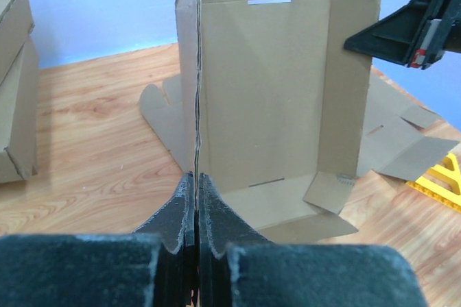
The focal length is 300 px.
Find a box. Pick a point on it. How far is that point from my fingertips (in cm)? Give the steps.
Where the fingertips would meet: pixel (197, 180), depth ~ 14.9 cm
Box: pixel (274, 88), depth ~ 39.0 cm
Forward = object depth - fingertip depth = 39.0 - 14.9 = 24.1 cm
Right of the fingertips ~ 9.9 cm
Down from the fingertips ~ -9.3 cm
Distance = sqrt(forward**2 + right**2 + down**2) = sqrt(24.1**2 + 9.9**2 + (-9.3)**2) = 27.7 cm
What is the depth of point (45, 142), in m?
0.489
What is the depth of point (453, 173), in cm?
53.0
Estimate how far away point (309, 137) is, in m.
0.435
